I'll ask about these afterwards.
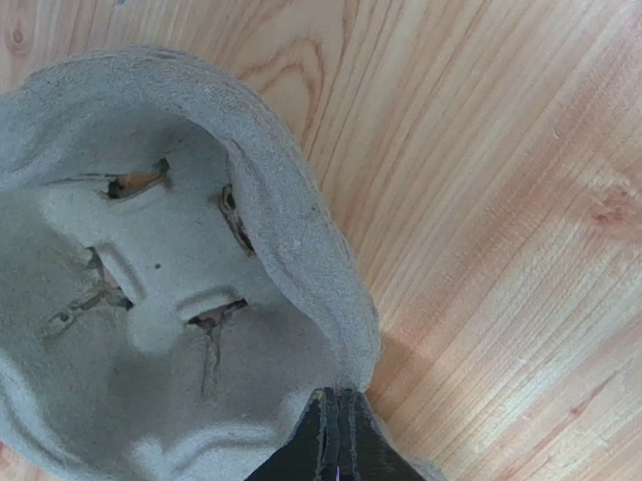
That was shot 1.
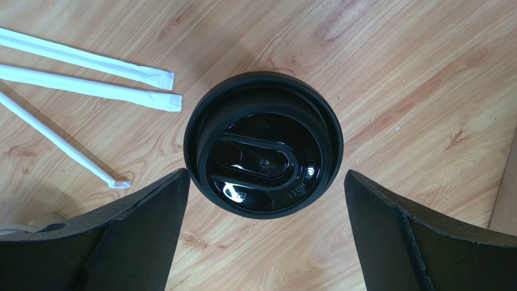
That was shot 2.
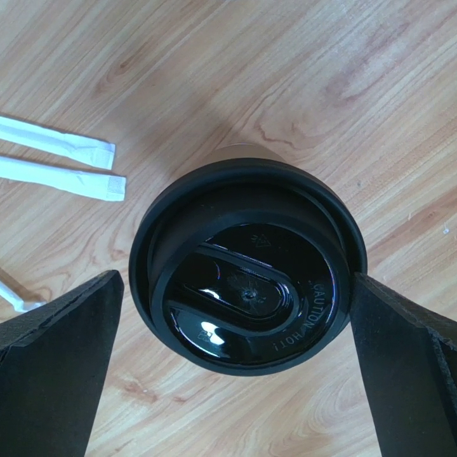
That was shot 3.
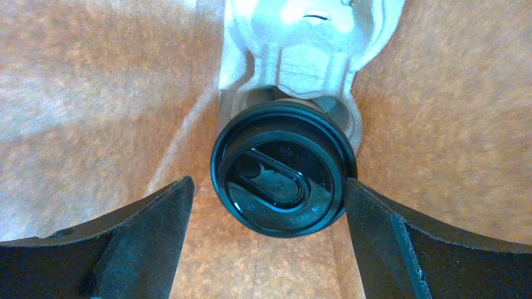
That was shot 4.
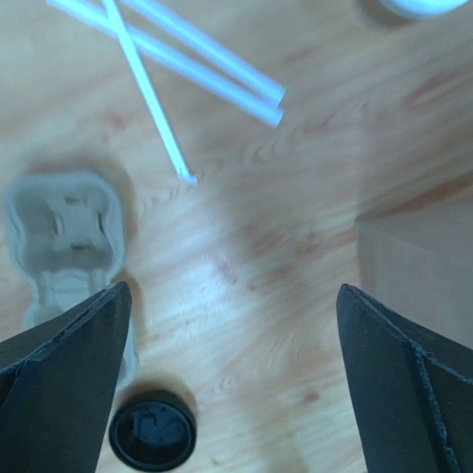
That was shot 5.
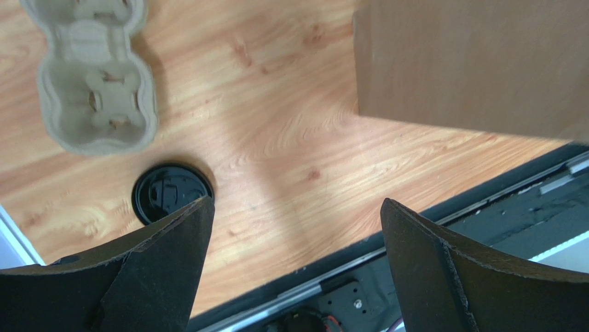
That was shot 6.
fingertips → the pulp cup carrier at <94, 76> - 11.5 inches
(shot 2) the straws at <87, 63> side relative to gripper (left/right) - left
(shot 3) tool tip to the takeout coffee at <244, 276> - 0.4 inches
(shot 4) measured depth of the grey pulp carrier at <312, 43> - 8.8 inches
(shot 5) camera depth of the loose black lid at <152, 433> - 18.0 inches
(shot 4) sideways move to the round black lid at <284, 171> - 0.3 inches right
